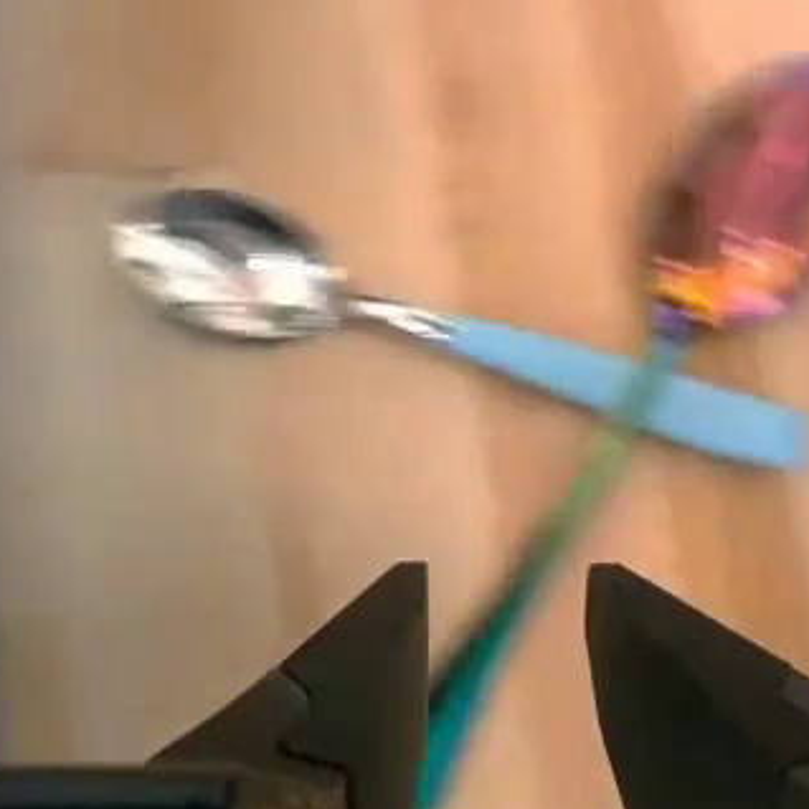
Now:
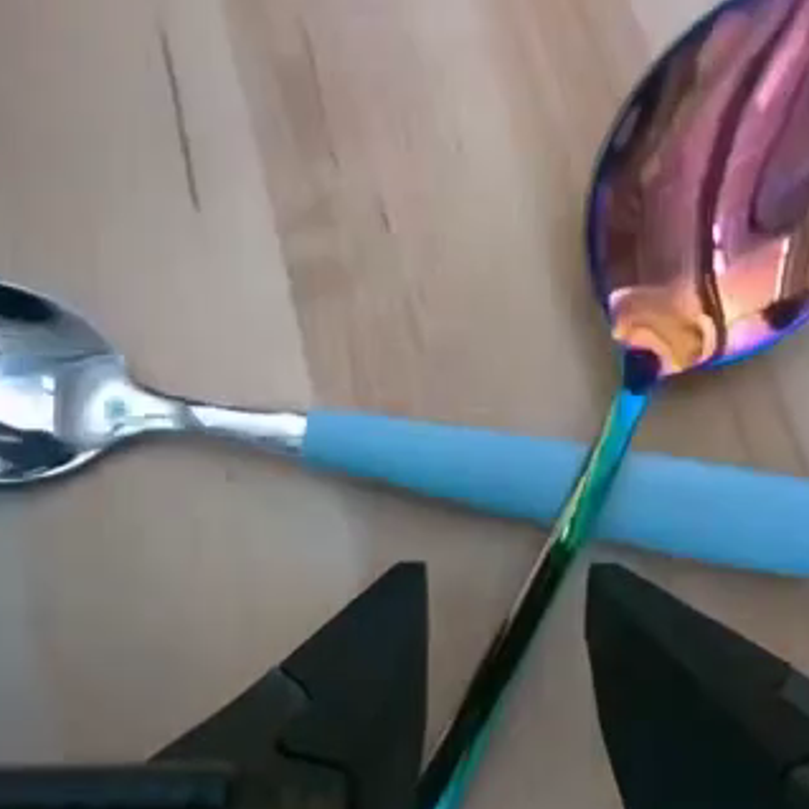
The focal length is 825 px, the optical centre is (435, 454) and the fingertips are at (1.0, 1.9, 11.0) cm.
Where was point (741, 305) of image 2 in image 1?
[742, 285]
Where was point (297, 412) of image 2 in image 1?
[449, 318]
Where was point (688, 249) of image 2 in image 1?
[717, 240]
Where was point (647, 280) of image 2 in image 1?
[688, 256]
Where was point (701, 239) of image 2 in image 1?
[722, 237]
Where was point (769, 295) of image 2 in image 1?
[762, 281]
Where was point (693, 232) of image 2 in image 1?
[722, 229]
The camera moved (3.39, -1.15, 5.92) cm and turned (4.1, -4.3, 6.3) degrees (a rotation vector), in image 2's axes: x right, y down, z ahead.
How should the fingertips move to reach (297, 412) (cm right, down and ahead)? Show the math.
In image 1: (449, 318)
Lens distortion: small
Without the rotation = (449, 318) rotated by (-4.1, 4.3, -6.3) degrees = (499, 373)
Parallax in x = 499 − 297 = 202 px
Pixels from centre = 499 − 435 = 64 px
Depth = (focal length × move right − pixels from centre × move ahead) ÷ parallax = (825 × 3.39 − 64 × 5.92) ÷ 202 = (2796.75 − 378.88) ÷ 202 = 2417.87 ÷ 202 = 12.0 cm
Right of the camera = (x − centre x) × depth ÷ focal length = (297 − 435) × 12.0 ÷ 825 = -2.0 cm
Down from the camera = (y − centre y) × depth ÷ focal length = (412 − 454) × 12.0 ÷ 825 = -0.6 cm
From the fingertips = (right, down, depth) − fingertips = (-2.0, -0.6, 12.0) − (1.0, 1.9, 11.0) = (-3.0, -2.5, 1.0) cm
Would closing now pinch that exact spot? no
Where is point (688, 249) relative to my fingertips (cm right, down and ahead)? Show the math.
In image 1: (717, 240)
Lens distortion: small
Without the rotation = (717, 240) rotated by (-4.1, 4.3, -6.3) degrees = (760, 264)
Parallax in x = 760 − 688 = 72 px
Pixels from centre = 760 − 435 = 325 px
Depth = (focal length × move right − pixels from centre × move ahead) ÷ parallax = (825 × 3.39 − 325 × 5.92) ÷ 72 = (2796.75 − 1924) ÷ 72 = 872.75 ÷ 72 = 12.1 cm
Right of the camera = (x − centre x) × depth ÷ focal length = (688 − 435) × 12.1 ÷ 825 = 3.7 cm
Down from the camera = (y − centre y) × depth ÷ focal length = (249 − 454) × 12.1 ÷ 825 = -3.0 cm
From the fingertips = (right, down, depth) − fingertips = (3.7, -3.0, 12.1) − (1.0, 1.9, 11.0) = (2.7, -4.9, 1.1) cm
Would closing now pinch that exact spot? no
